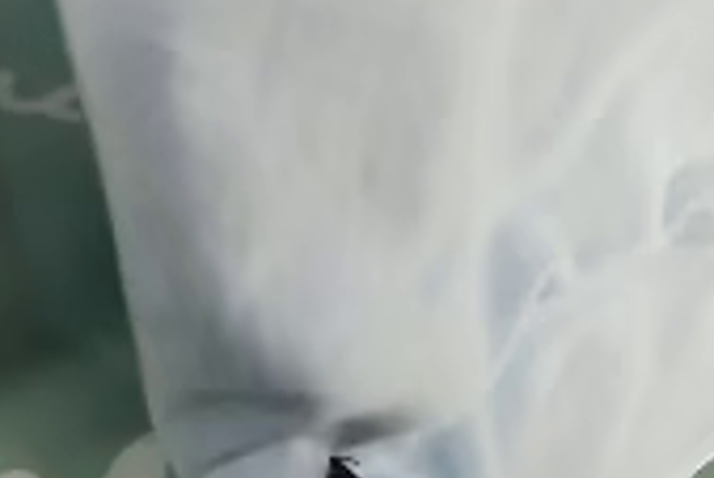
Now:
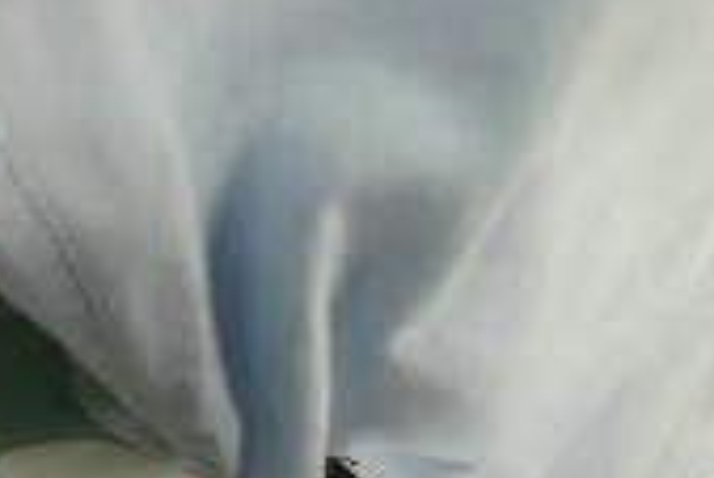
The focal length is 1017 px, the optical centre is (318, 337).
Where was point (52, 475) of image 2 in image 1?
out of view
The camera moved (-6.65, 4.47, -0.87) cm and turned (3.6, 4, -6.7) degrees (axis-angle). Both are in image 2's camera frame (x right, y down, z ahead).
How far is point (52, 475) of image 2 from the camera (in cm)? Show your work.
Same point in image 1: out of view, so can't triangulate
Estimated depth ≈ 14.9 cm
